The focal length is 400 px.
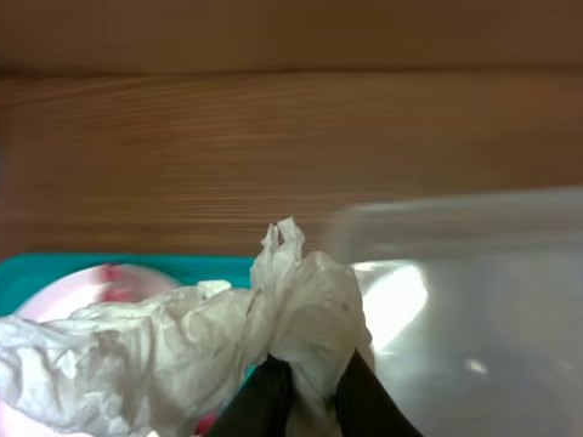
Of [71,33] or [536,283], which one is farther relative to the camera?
[71,33]

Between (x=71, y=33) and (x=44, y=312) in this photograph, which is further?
(x=71, y=33)

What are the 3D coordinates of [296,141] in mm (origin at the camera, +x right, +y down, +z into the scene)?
(6, -70, 359)

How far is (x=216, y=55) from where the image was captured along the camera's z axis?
14.55 inches

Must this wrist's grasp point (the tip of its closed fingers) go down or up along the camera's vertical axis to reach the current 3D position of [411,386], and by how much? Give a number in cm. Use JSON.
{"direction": "down", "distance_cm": 8.5}

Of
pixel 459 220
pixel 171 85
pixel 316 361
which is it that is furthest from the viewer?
pixel 171 85

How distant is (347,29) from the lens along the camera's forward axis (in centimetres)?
32.9

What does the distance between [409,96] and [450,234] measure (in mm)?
138

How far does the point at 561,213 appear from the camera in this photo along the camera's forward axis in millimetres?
297

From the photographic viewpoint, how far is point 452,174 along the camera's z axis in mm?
328

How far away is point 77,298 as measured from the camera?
0.318m

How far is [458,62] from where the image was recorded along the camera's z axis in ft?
1.181

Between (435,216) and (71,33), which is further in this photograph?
(71,33)

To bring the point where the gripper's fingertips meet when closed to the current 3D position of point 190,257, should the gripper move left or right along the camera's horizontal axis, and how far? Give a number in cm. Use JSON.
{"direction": "left", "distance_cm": 8.5}

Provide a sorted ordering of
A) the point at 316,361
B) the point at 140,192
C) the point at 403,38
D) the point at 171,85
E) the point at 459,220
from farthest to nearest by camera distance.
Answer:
the point at 171,85 > the point at 140,192 > the point at 403,38 > the point at 459,220 > the point at 316,361

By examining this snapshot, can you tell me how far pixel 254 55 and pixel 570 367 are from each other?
360mm

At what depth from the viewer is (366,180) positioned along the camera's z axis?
0.337m

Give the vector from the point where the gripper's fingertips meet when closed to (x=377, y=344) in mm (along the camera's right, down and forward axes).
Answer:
(58, 58, 192)

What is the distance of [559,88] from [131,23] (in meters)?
0.379

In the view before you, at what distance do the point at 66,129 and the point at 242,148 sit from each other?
0.601 ft

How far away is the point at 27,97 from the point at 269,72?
0.255 m

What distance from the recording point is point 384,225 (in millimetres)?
320

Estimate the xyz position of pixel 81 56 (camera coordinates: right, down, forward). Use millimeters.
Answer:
(-199, -154, 383)

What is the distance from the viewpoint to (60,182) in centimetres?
38.1

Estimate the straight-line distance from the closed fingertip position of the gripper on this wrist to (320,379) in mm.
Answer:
17

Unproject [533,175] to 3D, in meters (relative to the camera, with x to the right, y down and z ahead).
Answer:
(0.203, -0.036, 0.317)

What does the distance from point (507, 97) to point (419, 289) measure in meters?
0.196
